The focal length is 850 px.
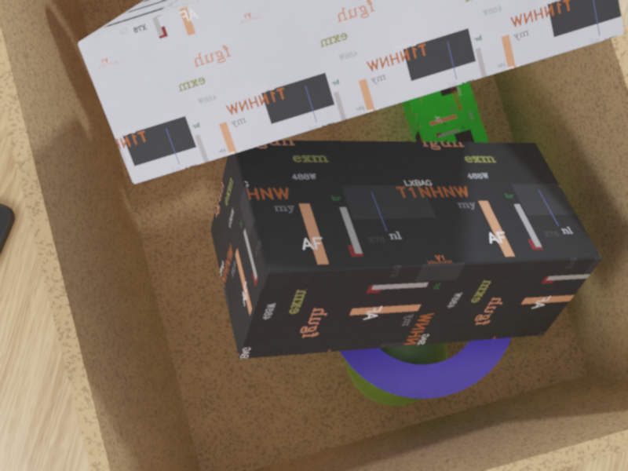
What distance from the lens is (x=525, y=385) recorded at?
0.604 meters

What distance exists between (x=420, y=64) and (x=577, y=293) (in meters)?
0.304

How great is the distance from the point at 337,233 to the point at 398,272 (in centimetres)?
3.3

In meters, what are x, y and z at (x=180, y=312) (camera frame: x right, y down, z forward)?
(-0.096, 0.056, 0.614)

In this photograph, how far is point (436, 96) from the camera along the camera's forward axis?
0.590 m

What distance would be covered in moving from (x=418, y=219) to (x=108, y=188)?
237 mm

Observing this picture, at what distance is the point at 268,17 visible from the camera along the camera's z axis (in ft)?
1.034

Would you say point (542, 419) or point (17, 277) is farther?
point (17, 277)

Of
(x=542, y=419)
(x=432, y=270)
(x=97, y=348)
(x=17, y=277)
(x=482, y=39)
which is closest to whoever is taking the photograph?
(x=482, y=39)

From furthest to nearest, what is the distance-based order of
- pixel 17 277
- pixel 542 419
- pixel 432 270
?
pixel 17 277
pixel 542 419
pixel 432 270

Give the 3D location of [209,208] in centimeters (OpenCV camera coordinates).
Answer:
(-7.7, -2.0, 62.2)

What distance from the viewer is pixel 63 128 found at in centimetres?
48.2

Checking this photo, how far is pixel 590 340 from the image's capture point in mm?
574

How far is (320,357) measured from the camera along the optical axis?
609 millimetres

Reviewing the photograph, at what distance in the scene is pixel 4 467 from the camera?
607mm

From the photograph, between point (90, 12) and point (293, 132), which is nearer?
point (293, 132)

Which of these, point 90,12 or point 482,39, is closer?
point 482,39

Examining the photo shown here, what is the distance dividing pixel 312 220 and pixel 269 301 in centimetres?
4.3

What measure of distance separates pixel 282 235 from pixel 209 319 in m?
0.245

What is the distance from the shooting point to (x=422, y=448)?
0.492m

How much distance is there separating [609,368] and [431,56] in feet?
1.023

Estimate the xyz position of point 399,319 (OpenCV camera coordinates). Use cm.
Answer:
(4.3, 4.2, 42.4)

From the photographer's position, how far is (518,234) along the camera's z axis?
422 millimetres
